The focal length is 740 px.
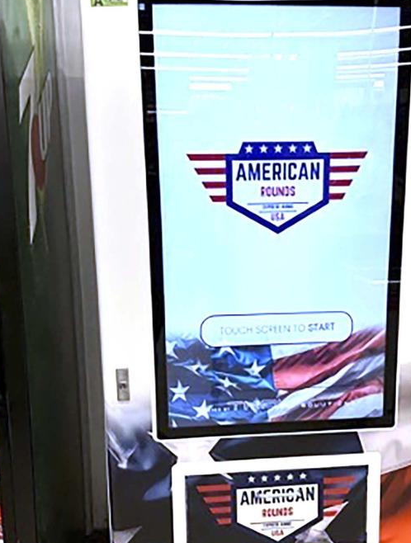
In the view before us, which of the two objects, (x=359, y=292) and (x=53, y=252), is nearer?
(x=359, y=292)

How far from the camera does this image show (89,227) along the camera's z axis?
2.87 m

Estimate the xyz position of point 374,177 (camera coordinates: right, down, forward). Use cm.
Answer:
(44, -24, 193)

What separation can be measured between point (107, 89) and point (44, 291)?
0.74 m

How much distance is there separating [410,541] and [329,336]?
2.26 ft

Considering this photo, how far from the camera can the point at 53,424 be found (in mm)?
2380

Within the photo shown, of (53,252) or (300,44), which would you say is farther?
(53,252)

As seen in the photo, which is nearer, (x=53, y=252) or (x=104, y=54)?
(x=104, y=54)

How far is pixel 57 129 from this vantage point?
103 inches

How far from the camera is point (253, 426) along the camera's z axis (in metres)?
2.01

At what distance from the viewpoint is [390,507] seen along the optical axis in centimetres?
208

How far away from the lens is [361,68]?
1.88 metres

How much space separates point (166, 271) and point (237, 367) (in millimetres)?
325

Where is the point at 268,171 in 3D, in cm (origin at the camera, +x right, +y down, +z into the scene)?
(16, -25, 190)

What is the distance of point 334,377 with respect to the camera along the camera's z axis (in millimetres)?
2005

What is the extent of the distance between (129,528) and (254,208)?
37.7 inches

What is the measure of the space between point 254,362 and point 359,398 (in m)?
0.32

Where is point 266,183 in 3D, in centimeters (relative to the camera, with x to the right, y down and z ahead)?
(16, -22, 190)

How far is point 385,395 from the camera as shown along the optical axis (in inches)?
79.8

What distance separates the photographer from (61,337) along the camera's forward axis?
2.60 m

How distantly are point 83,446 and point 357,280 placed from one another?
4.99 feet
